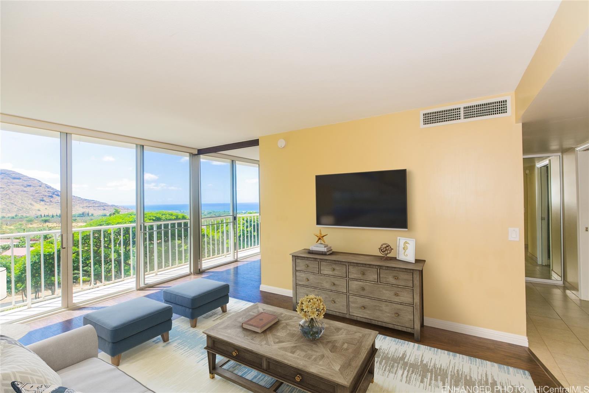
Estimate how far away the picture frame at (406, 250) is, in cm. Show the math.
Edge pixels: (406, 238), (406, 261)
True size ≈ 26.9 cm
Apparent size = 261 - 238 = 23 px
Focal length ≈ 260 px
Depth = focal length × true size / apparent size = 260 × 26.9 / 23 = 304.1 cm
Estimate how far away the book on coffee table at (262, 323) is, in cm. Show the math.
Edge pixels: (247, 329), (274, 314)
True size ≈ 25.8 cm
Apparent size = √((274 - 247)² + (329 - 314)²) = 31 px
Depth = focal length × true size / apparent size = 260 × 25.8 / 31 = 216.4 cm
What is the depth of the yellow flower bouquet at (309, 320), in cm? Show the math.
Edge pixels: (308, 294), (316, 339)
True size ≈ 33.5 cm
Apparent size = √((316 - 308)² + (339 - 294)²) = 46 px
Depth = focal length × true size / apparent size = 260 × 33.5 / 46 = 189.3 cm
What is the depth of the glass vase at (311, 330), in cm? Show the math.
Edge pixels: (299, 327), (325, 327)
True size ≈ 19.1 cm
Apparent size = 325 - 299 = 26 px
Depth = focal length × true size / apparent size = 260 × 19.1 / 26 = 191.0 cm
